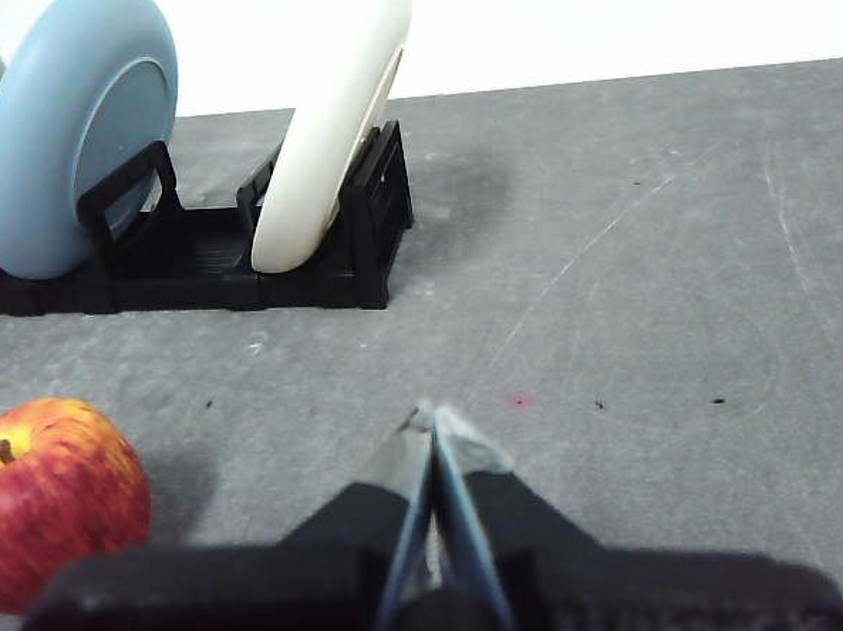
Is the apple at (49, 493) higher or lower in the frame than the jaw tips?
lower
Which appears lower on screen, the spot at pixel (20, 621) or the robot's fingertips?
the spot at pixel (20, 621)
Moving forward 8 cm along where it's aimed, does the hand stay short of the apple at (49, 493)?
nope
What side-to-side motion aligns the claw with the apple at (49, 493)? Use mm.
126 mm to the left
